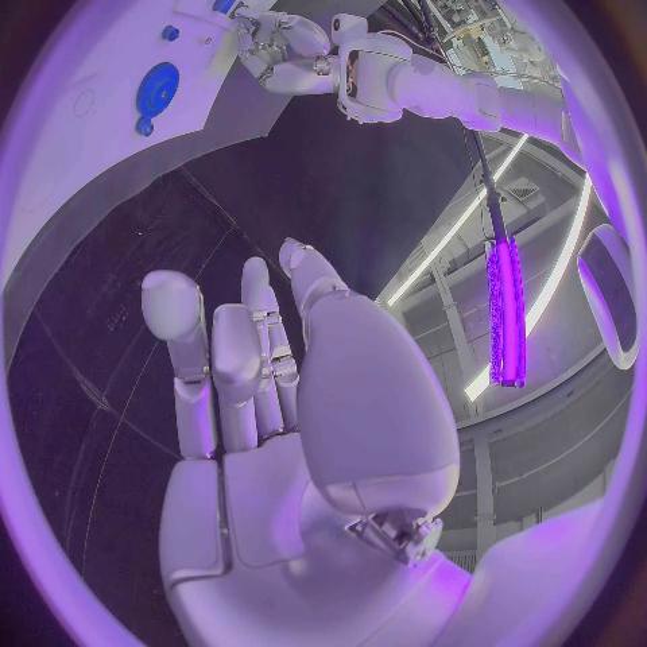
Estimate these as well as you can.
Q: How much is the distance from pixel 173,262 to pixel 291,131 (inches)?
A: 26 in
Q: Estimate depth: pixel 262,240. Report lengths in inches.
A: 36 in
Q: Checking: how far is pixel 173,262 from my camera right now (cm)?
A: 58 cm
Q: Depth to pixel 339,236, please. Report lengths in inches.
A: 39 in
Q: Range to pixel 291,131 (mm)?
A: 602 mm
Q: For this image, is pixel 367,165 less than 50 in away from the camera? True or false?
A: True
